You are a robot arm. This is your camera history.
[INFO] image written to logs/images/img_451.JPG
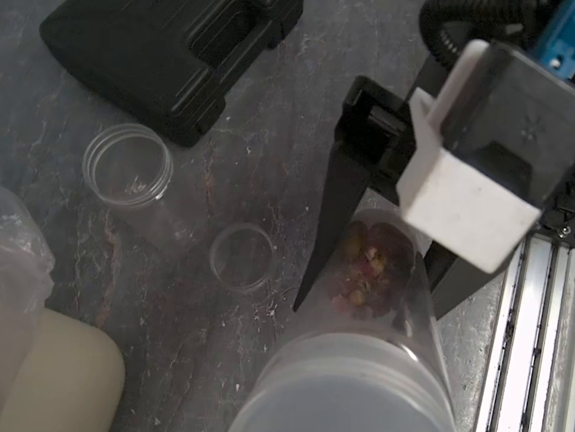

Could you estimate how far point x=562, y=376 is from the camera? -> 33.8 centimetres
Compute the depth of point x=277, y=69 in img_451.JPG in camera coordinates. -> 51.1 centimetres
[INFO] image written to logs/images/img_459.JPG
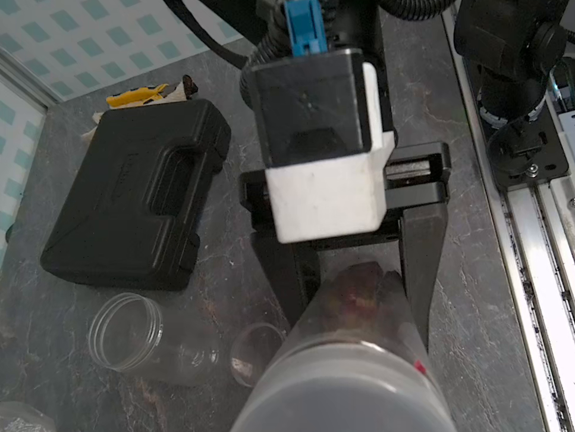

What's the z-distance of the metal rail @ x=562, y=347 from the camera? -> 31.1 centimetres
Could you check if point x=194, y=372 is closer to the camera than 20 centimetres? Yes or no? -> no
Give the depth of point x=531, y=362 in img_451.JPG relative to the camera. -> 34.8 centimetres
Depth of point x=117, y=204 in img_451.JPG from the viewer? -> 32.7 centimetres
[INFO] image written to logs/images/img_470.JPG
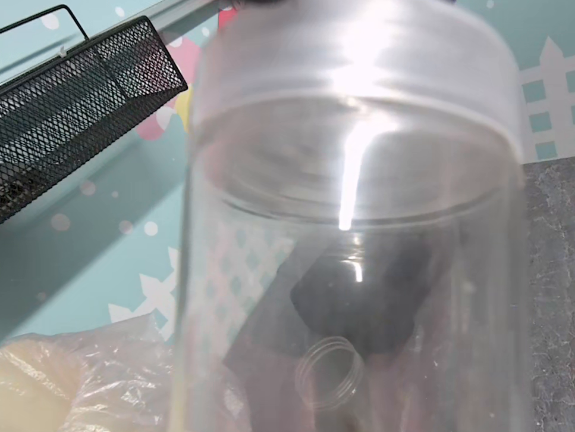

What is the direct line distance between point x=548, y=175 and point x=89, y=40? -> 66.6 centimetres
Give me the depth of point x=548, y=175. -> 56.1 centimetres
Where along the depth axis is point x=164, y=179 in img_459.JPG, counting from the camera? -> 53.1 centimetres
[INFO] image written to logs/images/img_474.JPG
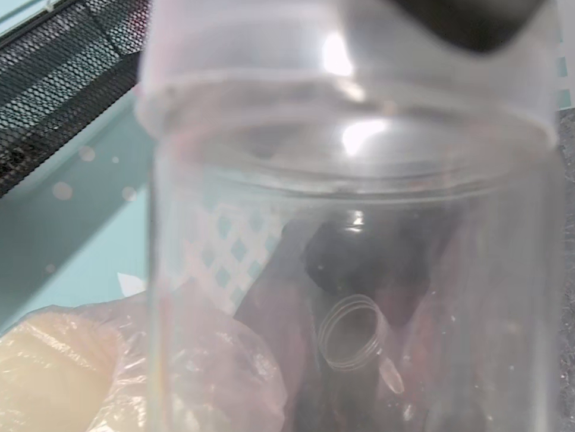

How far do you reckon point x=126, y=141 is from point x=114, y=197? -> 8.1 centimetres
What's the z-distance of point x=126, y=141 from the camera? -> 64.5 centimetres
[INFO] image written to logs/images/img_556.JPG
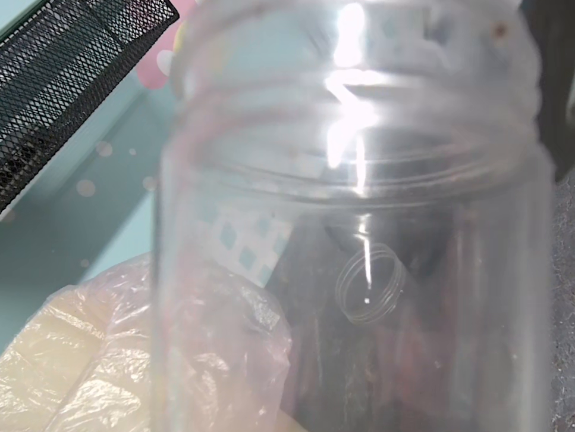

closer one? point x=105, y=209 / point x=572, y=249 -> point x=572, y=249
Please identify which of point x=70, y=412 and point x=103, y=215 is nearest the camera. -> point x=70, y=412
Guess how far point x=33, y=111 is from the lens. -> 52.9 centimetres
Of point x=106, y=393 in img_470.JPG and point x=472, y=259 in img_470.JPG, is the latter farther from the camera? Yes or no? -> no
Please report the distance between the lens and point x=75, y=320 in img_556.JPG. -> 31.9 centimetres
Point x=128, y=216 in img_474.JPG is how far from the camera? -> 63.8 centimetres
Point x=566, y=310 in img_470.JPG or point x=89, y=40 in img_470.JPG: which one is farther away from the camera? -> point x=89, y=40 in img_470.JPG
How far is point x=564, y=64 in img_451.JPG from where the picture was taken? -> 9.3 centimetres
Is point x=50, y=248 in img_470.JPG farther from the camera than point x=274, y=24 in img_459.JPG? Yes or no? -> yes
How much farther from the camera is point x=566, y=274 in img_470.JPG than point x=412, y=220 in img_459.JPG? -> 23.8 centimetres
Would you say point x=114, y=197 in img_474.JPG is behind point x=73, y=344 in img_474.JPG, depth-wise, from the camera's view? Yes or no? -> yes
